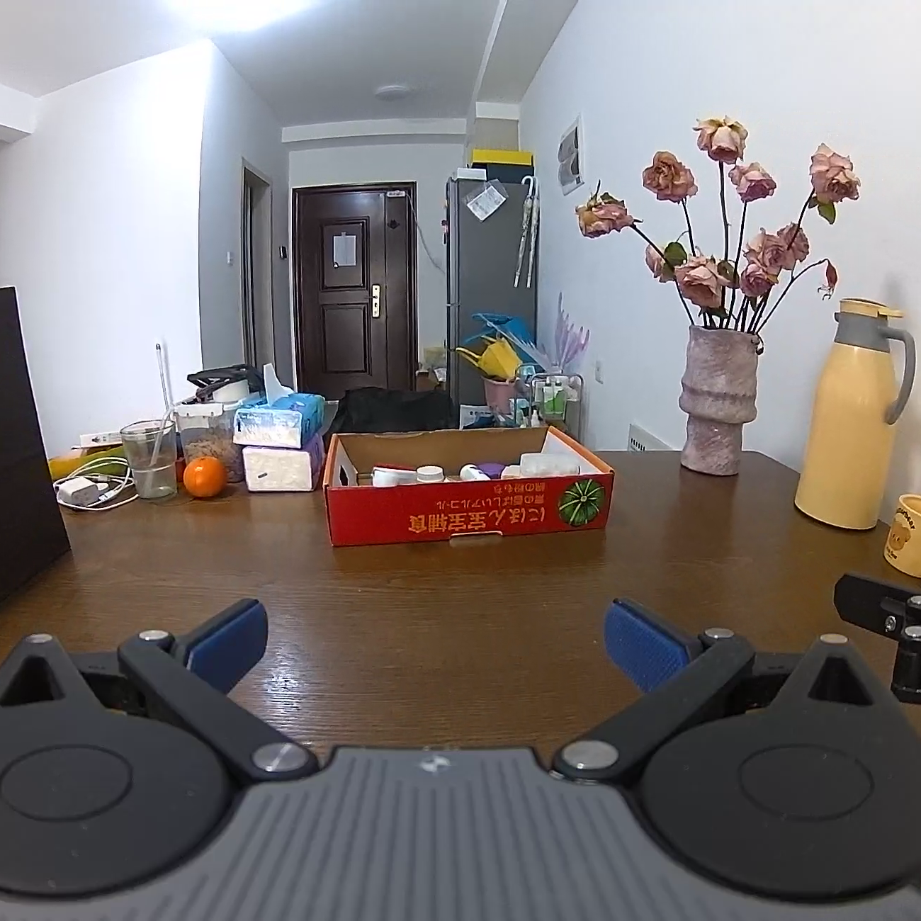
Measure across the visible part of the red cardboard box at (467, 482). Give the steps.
Actual span ≈ 31.9 cm
Opposite edges: (324, 491), (613, 474)
Span in pixels = √((613 − 324)² + (491 − 474)²) = 289 px
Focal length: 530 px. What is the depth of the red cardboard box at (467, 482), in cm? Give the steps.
Depth = focal length × actual span / span in pixels = 530 × 31.9 / 289 = 58.5 cm
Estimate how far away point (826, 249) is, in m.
0.728
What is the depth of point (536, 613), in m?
0.443
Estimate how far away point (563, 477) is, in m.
0.573
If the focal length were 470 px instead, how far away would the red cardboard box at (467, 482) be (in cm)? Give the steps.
Depth = focal length × actual span / span in pixels = 470 × 31.9 / 289 = 51.9 cm
